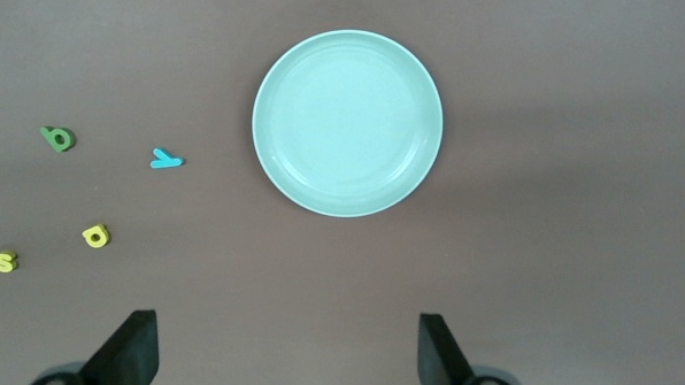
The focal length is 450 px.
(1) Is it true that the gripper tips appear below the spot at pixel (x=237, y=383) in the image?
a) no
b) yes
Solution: a
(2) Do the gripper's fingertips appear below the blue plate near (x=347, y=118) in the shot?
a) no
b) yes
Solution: b
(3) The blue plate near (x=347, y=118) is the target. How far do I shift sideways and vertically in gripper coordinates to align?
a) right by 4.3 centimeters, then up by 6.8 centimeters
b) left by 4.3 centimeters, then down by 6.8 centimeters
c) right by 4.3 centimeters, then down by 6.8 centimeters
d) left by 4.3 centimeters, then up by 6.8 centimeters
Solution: a
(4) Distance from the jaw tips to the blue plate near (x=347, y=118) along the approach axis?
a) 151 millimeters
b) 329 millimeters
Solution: b
